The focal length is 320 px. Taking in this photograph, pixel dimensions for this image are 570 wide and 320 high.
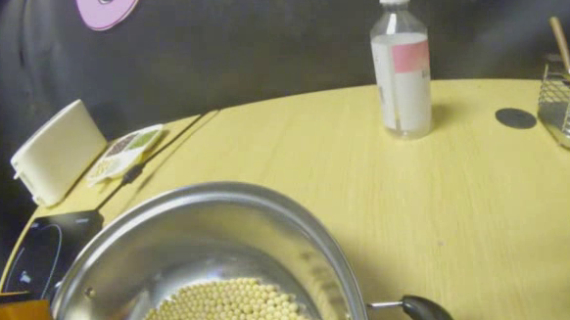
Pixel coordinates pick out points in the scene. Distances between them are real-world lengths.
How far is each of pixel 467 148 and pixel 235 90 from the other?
43.0 cm

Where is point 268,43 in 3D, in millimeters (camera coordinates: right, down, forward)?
(-42, -220, 498)

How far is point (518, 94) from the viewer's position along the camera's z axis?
1.191ft

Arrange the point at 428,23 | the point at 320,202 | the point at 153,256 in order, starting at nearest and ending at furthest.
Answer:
the point at 153,256
the point at 320,202
the point at 428,23

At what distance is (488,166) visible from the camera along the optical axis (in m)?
0.262

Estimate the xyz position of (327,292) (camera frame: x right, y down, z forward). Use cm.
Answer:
(2.0, 8.3, 15.9)

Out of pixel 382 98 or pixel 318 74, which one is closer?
pixel 382 98

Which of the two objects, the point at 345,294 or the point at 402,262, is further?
the point at 402,262

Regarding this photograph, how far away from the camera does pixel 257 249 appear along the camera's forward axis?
0.738 feet

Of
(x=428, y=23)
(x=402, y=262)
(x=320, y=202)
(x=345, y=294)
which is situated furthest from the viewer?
(x=428, y=23)

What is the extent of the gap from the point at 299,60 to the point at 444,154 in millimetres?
313

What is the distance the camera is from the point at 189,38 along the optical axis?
52.3 centimetres

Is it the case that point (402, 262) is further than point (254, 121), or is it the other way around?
point (254, 121)

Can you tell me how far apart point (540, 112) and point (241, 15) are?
47.5 centimetres

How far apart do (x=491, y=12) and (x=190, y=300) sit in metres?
0.549

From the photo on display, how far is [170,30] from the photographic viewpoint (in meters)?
0.515

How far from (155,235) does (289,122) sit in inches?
11.08

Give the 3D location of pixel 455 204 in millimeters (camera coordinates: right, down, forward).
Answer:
(147, 41, 238)

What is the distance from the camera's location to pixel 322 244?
15.9cm

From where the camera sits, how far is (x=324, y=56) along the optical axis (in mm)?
490

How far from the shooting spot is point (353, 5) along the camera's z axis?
16.31 inches

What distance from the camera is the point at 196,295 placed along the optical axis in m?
0.250

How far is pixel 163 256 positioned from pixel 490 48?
524 mm
